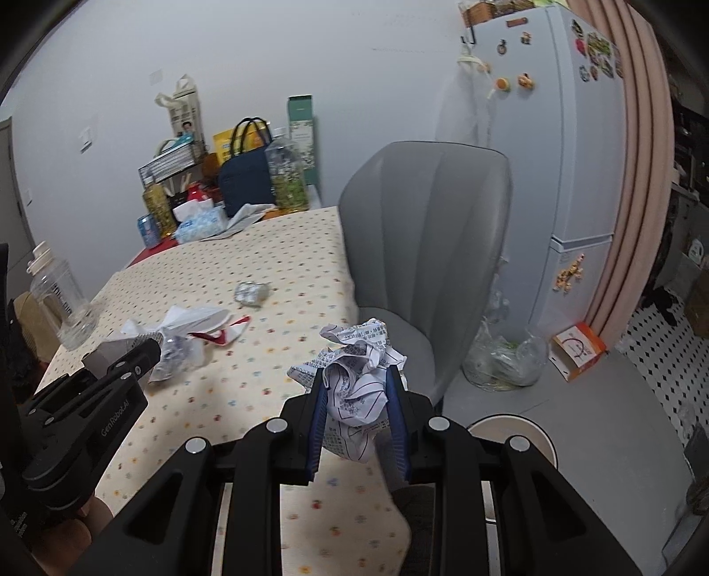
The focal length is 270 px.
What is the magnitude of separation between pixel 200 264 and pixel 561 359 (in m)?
1.386

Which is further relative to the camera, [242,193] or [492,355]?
[492,355]

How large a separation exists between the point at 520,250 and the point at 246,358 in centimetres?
107.0

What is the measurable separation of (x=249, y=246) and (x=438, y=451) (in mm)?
546

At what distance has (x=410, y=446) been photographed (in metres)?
0.070

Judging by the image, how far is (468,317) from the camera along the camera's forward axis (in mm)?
468

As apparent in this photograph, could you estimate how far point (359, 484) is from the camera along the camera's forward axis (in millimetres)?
171

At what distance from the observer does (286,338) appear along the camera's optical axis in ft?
0.994

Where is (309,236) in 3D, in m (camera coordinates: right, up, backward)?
(-0.091, 0.136, -0.534)

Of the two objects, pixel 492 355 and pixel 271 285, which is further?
pixel 492 355

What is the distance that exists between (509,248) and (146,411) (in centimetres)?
124.5

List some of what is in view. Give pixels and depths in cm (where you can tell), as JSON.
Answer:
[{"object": "fridge", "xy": [554, 169], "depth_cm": 62.6}, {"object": "grey chair", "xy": [426, 248], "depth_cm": 61.6}, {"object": "orange box", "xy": [578, 350], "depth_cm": 90.1}, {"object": "crumpled printed paper ball", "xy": [357, 381], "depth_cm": 12.2}, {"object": "clear plastic bag", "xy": [505, 363]}]

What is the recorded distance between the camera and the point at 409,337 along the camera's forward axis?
0.689 metres

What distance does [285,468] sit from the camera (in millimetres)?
63

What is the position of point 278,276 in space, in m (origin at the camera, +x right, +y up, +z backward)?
(-0.120, 0.043, -0.419)

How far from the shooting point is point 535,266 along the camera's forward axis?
34.49 inches

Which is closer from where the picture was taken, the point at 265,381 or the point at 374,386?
the point at 374,386

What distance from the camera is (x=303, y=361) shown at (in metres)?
0.273
